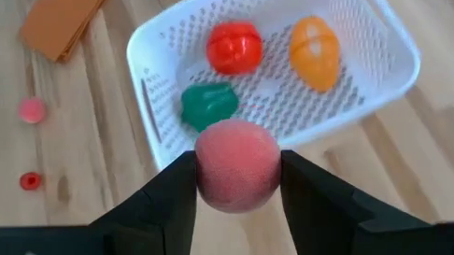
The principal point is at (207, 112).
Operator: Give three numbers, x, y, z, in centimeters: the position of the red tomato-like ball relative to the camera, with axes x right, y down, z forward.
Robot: (2.0, -6.0, 27.6)
